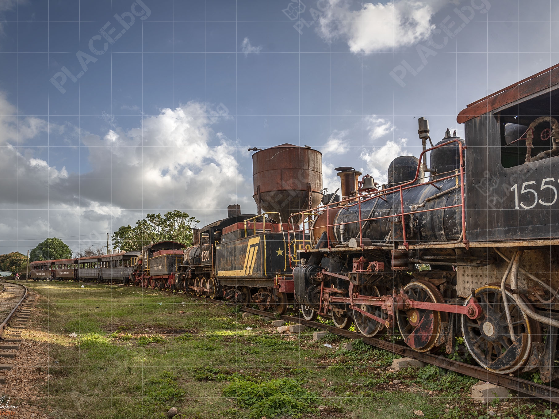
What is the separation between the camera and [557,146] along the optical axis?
4349mm

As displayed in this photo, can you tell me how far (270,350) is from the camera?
7.86m

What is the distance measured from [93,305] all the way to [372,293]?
13248 millimetres

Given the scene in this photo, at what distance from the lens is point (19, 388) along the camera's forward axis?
5.33 meters

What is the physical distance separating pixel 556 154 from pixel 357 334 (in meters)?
5.14

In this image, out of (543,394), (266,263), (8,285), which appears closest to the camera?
(543,394)

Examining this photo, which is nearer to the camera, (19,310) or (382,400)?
(382,400)

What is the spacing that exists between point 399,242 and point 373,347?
7.59 feet

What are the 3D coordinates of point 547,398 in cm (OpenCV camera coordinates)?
(303, 215, 446)

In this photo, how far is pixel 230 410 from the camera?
472 cm

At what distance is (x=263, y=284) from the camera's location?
40.2ft

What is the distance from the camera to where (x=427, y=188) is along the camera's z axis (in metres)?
6.62

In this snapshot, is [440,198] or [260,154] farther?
[260,154]

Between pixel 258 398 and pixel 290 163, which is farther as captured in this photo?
pixel 290 163

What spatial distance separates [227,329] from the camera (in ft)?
33.7

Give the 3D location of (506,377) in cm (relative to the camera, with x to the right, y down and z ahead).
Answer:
(288, 214, 498)

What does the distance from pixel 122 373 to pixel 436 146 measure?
6.12m

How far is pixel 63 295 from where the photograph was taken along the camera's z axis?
73.5 ft

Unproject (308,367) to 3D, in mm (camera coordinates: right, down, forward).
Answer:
(504, 2720, 6647)

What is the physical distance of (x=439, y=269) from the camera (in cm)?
675

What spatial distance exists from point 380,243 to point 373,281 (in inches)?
32.1

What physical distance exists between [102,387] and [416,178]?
578 centimetres

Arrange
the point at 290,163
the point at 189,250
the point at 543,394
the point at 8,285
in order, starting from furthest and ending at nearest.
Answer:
the point at 8,285 > the point at 189,250 > the point at 290,163 > the point at 543,394
